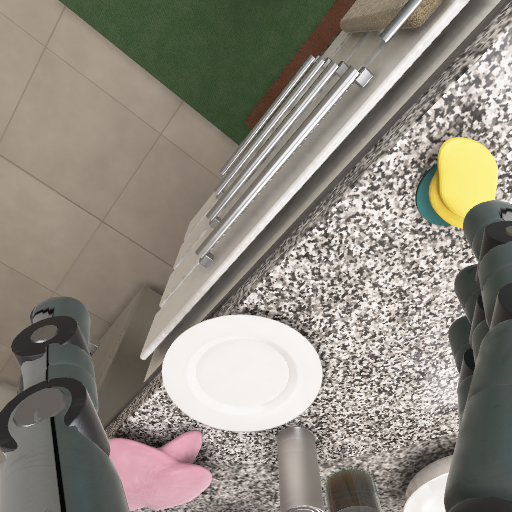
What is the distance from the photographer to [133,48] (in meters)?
1.21

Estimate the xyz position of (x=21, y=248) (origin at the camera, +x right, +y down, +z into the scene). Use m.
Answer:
(-0.933, -0.030, 1.560)

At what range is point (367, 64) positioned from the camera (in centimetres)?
66.5

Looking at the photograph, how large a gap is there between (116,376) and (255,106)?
97.0 cm

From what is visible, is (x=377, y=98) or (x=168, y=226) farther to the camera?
(x=168, y=226)

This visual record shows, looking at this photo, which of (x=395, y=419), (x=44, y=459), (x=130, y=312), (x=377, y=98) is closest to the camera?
(x=44, y=459)

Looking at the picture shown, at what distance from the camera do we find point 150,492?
732 millimetres

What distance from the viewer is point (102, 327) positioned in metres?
1.75

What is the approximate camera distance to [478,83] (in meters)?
0.43

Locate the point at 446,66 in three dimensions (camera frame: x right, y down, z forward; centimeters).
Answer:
(22.7, -22.6, 46.7)

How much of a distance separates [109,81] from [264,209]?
36.52 inches

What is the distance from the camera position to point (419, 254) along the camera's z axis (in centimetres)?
54.0

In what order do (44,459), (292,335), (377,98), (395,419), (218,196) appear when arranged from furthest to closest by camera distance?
(218,196)
(395,419)
(292,335)
(377,98)
(44,459)

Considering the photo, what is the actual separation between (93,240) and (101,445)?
158.0 cm

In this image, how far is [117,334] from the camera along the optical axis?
142.7 cm

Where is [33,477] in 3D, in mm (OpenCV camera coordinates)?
(-37, 37, 66)

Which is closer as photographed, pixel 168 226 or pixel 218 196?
pixel 218 196

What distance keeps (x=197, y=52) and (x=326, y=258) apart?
3.151 ft

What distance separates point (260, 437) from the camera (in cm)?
72.9

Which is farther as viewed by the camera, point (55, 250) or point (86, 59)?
point (55, 250)

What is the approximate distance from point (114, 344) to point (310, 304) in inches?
38.56

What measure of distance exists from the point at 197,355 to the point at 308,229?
0.27 m

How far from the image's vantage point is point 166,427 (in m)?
0.72
